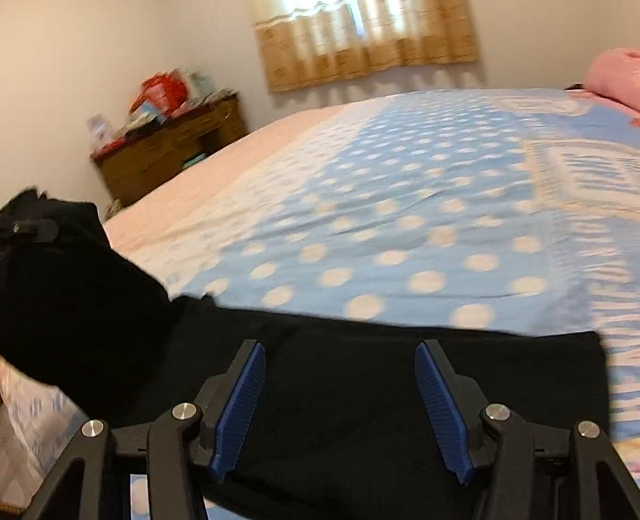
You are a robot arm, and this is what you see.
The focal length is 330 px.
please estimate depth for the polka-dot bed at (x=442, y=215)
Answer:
About 35.9cm.
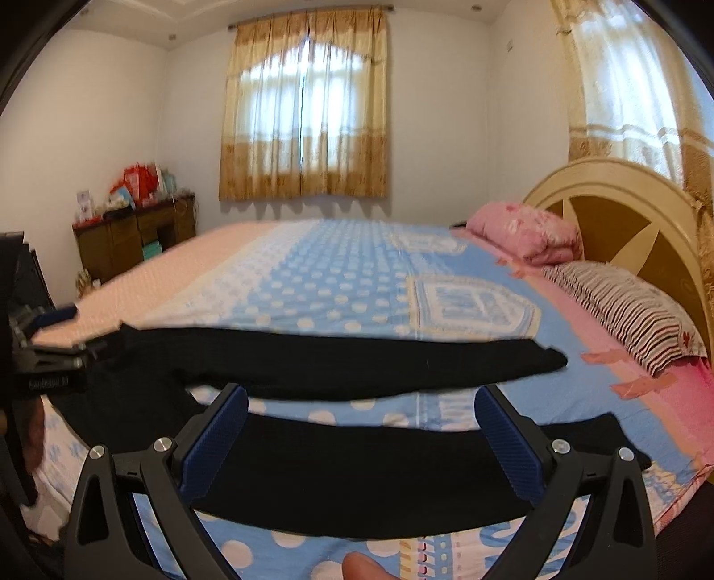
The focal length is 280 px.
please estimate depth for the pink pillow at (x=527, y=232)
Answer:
About 95.3cm.
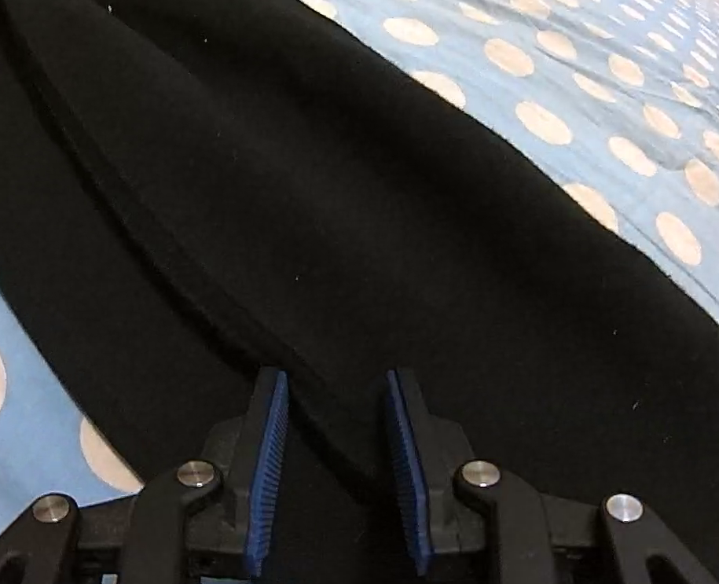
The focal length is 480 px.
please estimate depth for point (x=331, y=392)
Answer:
About 12.2cm.
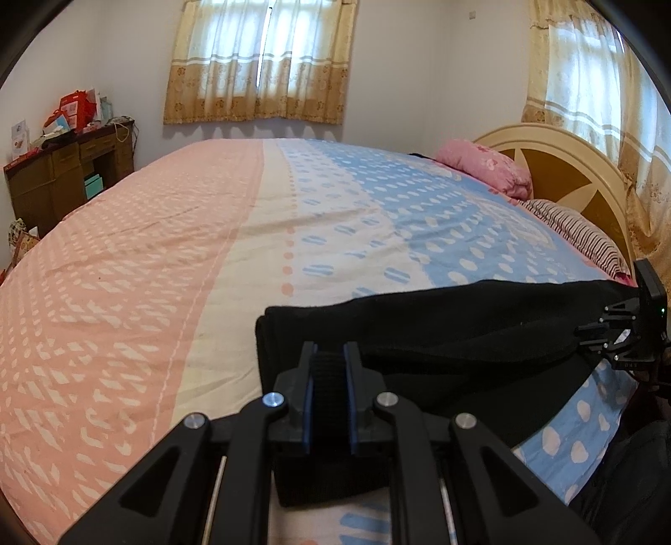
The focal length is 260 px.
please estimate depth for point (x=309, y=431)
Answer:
About 6.8cm.
